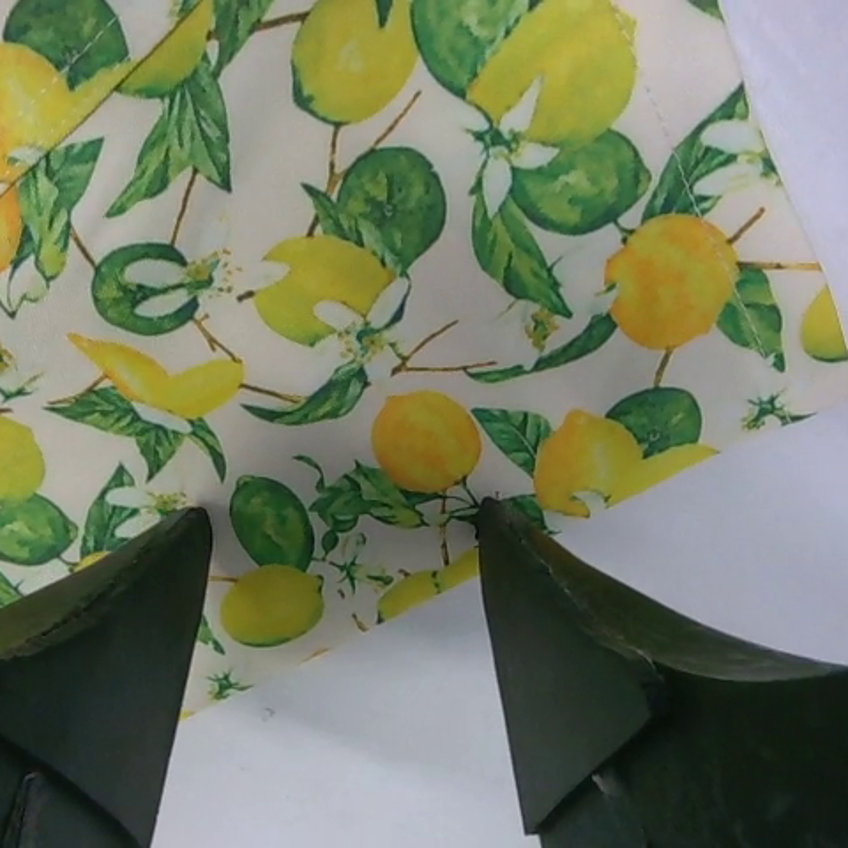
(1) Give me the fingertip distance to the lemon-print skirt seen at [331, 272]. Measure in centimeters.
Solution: about 5.3 centimeters
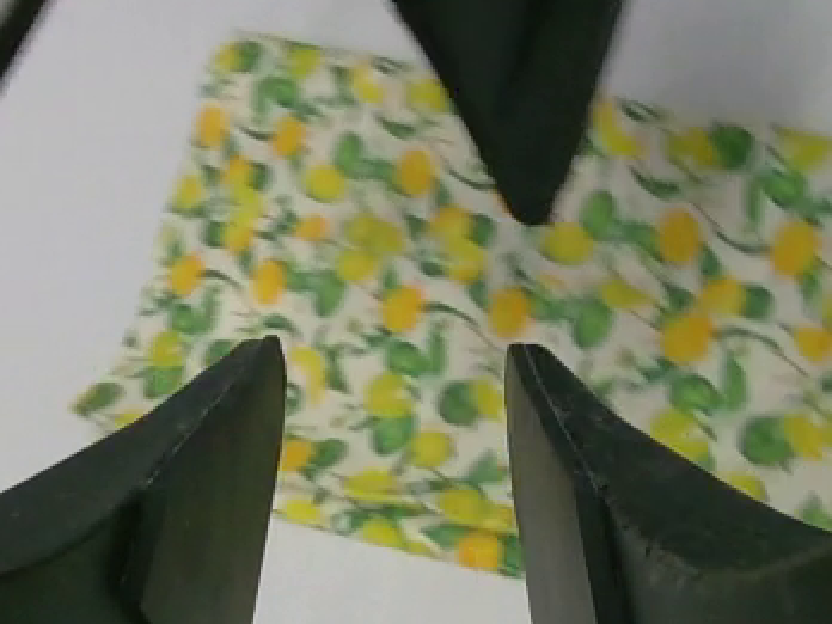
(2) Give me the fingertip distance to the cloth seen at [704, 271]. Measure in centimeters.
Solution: about 26.2 centimeters
